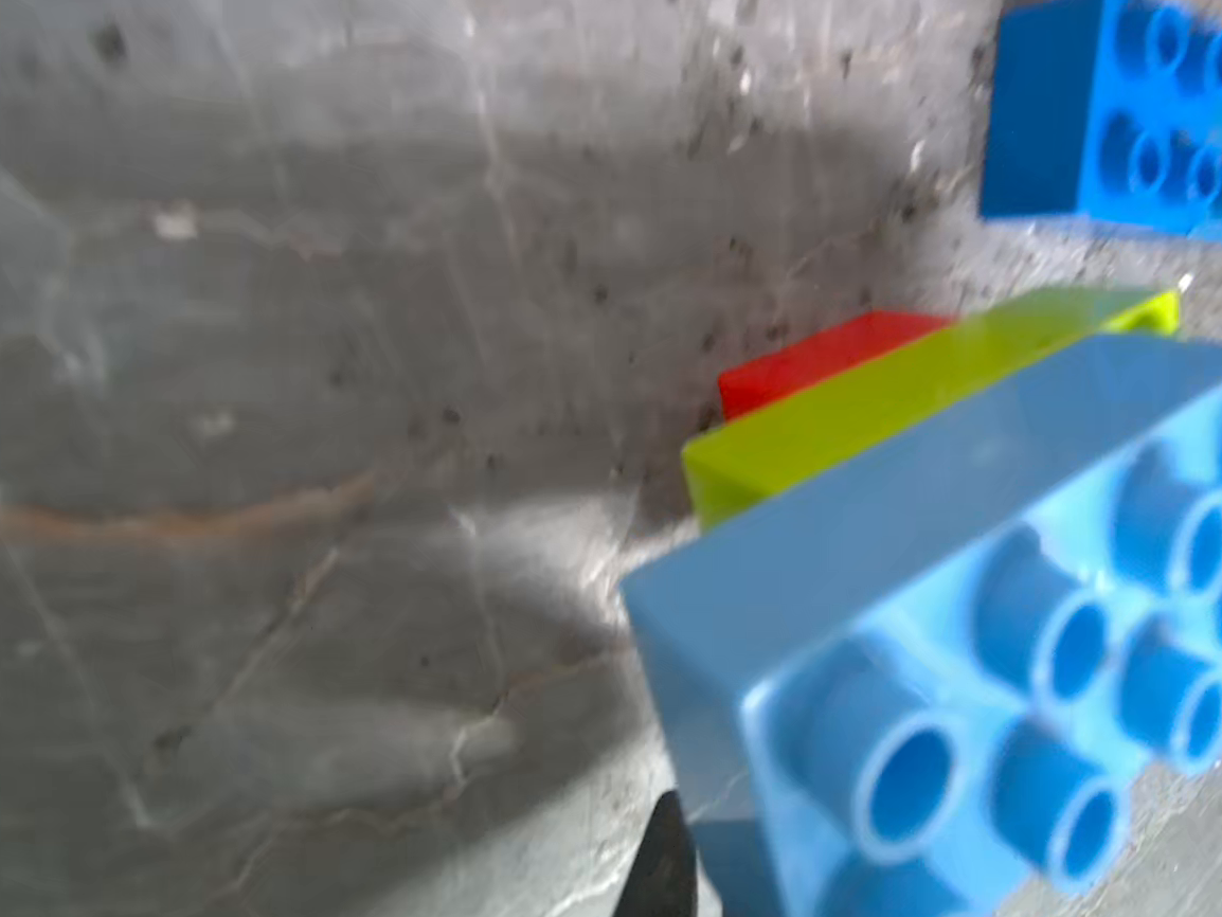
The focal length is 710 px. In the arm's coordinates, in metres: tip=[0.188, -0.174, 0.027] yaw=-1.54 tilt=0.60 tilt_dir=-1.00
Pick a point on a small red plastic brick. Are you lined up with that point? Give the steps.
Small red plastic brick: at (872, 335)
Where the gripper would land if it went straight down: (653, 764)
Gap right in the image: about 0.031 m
Gap up in the image: about 0.061 m
Image right, in the arm's axes = (cos(yaw), sin(yaw)) = (cos(-1.54), sin(-1.54)) = (0.031, -1.000)
Image up, in the arm's axes = (-sin(yaw), cos(yaw)) = (1.000, 0.031)
Move = gap right * image right + gap up * image up = 0.031 * (0.031, -1.000) + 0.061 * (1.000, 0.031) = (0.062, -0.029) m
Target = tip + move = (0.188, -0.174) + (0.062, -0.029) = (0.250, -0.203) m
Distance to move = sqrt(0.062^2 + (-0.029)^2) = 0.068 m
Lined up (within 0.02 m)? 0.068 >= 0.02, so no
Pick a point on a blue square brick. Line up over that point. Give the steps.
Blue square brick: at (1147, 119)
Where the gripper would land if it went straight down: (653, 764)
Gap right in the image: about 0.076 m
Gap up in the image: about 0.092 m
Image right, in the arm's axes = (cos(yaw), sin(yaw)) = (cos(-1.54), sin(-1.54)) = (0.031, -1.000)
Image up, in the arm's axes = (-sin(yaw), cos(yaw)) = (1.000, 0.031)
Move = gap right * image right + gap up * image up = 0.076 * (0.031, -1.000) + 0.092 * (1.000, 0.031) = (0.094, -0.073) m
Target = tip + move = (0.188, -0.174) + (0.094, -0.073) = (0.282, -0.247) m
Distance to move = sqrt(0.094^2 + (-0.073)^2) = 0.119 m
Lined up before the move (within 0.02 m)? 0.119 >= 0.02, so no
